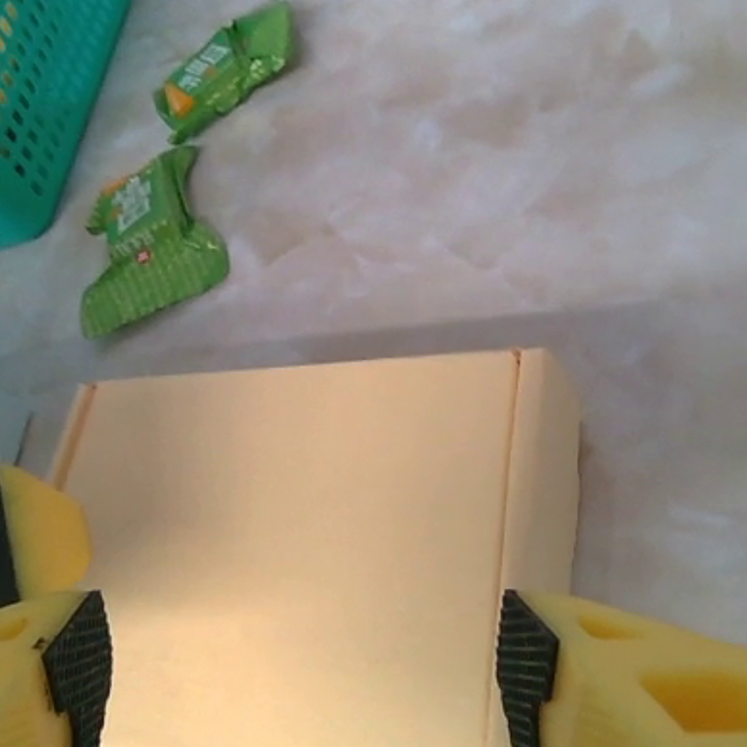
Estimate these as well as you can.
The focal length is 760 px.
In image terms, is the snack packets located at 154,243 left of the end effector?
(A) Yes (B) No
(A) Yes
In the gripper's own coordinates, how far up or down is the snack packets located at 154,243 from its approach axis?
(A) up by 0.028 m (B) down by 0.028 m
(B) down by 0.028 m
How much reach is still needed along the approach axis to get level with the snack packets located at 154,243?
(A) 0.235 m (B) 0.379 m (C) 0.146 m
(A) 0.235 m
